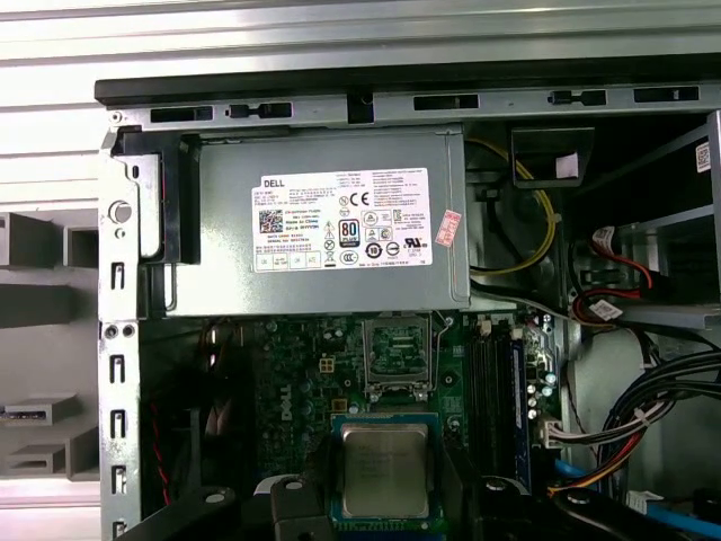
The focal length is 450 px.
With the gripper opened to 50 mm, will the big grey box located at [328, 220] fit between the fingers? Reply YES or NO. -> NO
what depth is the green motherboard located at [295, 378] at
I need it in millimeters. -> ~332 mm
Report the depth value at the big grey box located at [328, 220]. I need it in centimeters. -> ~19.4 cm
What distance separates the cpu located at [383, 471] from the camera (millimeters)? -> ~154 mm
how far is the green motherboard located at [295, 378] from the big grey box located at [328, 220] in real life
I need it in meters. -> ~0.174 m
